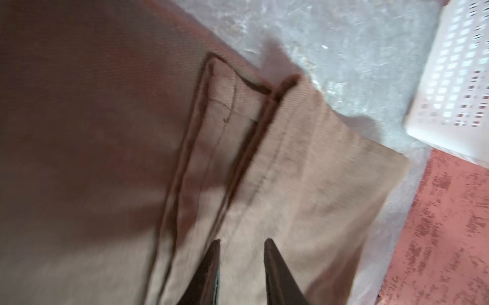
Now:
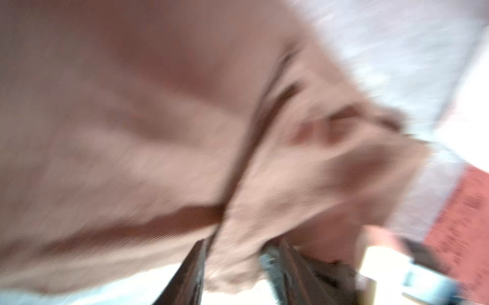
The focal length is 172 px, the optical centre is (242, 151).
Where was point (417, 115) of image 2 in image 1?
[384, 115]
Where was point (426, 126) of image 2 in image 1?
[396, 123]
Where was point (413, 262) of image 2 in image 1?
moved
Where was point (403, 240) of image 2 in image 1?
moved
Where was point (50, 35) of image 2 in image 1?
out of view
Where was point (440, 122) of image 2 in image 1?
[408, 116]
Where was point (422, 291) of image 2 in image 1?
out of view
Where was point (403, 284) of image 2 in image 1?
out of view
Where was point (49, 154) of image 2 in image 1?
out of view
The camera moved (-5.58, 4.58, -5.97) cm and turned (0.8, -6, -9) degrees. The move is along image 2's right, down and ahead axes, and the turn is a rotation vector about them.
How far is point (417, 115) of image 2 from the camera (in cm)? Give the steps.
Match in image 1: (384, 115)
Lens distortion: small
Corrected for the turn = (384, 115) rotated by (-0.8, 6, 9) degrees = (421, 140)
Shift in y = 140 - 115 = 25 px
Pixels from centre = 140 - 151 = -11 px
Depth = (focal length * move down - pixels from centre * move ahead) / shift = (172 * 4.58 - (-11) * (-5.97)) / 25 = (787.76 - 65.67) / 25 = 722.09 / 25 = 28.9 cm
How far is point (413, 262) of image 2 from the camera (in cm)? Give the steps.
Match in image 1: it moved, so can't triangulate
Depth by eye ≈ 12.9 cm
